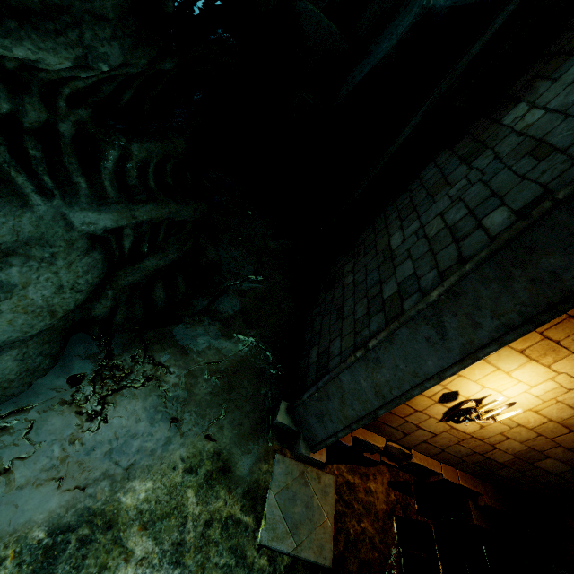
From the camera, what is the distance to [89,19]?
193 cm

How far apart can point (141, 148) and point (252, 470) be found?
4.48m

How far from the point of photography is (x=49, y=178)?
2973mm

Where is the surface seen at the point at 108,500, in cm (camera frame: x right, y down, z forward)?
(-206, 246, 332)

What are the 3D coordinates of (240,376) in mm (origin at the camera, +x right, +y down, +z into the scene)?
(-821, 1586, 5102)

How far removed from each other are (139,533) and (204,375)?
2.04m

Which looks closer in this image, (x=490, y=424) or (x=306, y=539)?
(x=306, y=539)

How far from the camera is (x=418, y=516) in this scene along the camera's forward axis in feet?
16.5

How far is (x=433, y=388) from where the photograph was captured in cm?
412

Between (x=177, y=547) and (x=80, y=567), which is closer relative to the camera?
(x=80, y=567)

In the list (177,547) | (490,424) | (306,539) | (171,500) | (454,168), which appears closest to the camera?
(177,547)

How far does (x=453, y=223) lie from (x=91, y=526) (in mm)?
5790

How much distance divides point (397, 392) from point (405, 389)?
4.6 inches

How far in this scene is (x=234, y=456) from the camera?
422cm

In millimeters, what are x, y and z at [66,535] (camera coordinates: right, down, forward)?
(-2303, 2603, 3002)

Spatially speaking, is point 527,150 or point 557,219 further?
point 527,150

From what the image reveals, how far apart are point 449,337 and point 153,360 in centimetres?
419

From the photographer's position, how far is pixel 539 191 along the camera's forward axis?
3.13 metres

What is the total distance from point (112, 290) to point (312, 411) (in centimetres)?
358

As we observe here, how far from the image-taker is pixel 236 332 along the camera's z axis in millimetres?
5727

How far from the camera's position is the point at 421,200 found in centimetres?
527

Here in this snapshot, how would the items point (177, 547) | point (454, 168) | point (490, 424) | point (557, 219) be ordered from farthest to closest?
1. point (454, 168)
2. point (490, 424)
3. point (177, 547)
4. point (557, 219)

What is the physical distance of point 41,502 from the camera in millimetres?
3068
